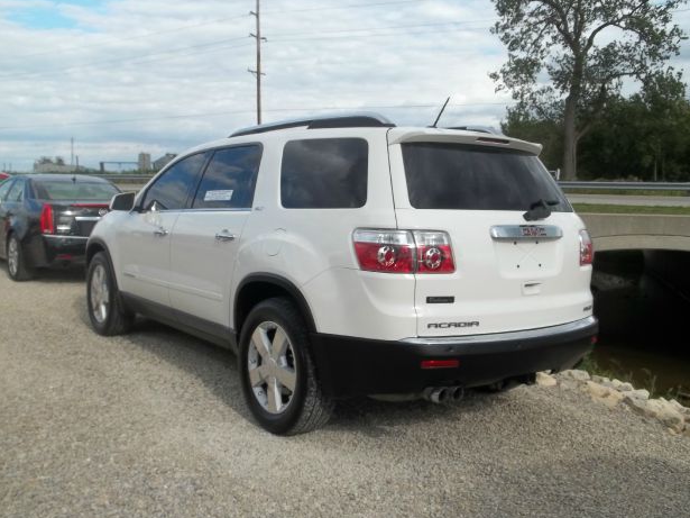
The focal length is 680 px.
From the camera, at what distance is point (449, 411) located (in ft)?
14.7

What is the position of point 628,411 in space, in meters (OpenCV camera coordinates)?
(2.04, 1.10, 4.87)

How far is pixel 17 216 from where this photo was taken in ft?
31.9

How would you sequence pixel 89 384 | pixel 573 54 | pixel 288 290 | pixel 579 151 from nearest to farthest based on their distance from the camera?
pixel 288 290 < pixel 89 384 < pixel 573 54 < pixel 579 151

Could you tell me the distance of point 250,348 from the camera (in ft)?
13.7

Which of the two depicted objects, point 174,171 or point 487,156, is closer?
point 487,156

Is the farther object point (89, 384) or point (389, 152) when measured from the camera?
point (89, 384)

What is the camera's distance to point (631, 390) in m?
6.41

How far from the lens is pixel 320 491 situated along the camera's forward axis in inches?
131

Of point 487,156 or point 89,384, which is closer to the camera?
point 487,156

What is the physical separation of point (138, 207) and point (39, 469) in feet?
9.21

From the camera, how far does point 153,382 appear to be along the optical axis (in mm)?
5006

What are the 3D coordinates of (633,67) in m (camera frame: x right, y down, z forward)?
(14.80, -9.79, 34.80)

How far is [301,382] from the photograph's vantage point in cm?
373

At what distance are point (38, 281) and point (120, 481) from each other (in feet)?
23.8

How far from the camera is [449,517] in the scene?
122 inches

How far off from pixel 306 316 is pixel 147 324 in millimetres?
3707

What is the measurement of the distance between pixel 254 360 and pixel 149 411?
821 mm

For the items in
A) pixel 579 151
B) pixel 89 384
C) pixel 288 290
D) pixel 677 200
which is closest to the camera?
pixel 288 290

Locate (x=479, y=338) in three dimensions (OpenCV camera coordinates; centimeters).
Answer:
(69, 41, 345)

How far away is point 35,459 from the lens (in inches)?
142

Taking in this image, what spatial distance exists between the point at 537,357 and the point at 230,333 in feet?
6.47

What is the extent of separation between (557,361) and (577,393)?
1.47m
